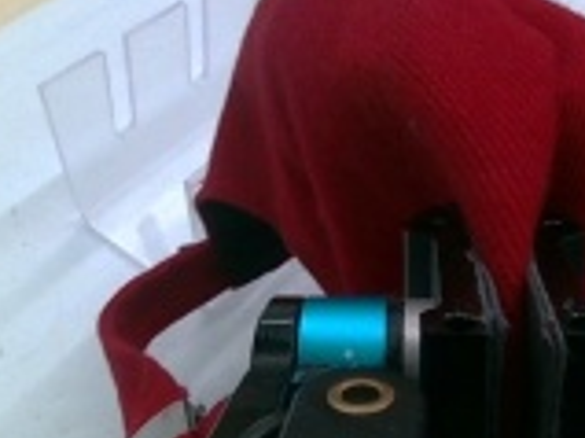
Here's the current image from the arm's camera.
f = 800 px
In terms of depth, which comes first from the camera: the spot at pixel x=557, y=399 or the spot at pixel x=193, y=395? the spot at pixel x=557, y=399
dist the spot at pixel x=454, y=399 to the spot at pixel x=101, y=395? approx. 207 millimetres
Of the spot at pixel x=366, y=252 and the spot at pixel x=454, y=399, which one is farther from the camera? the spot at pixel x=366, y=252
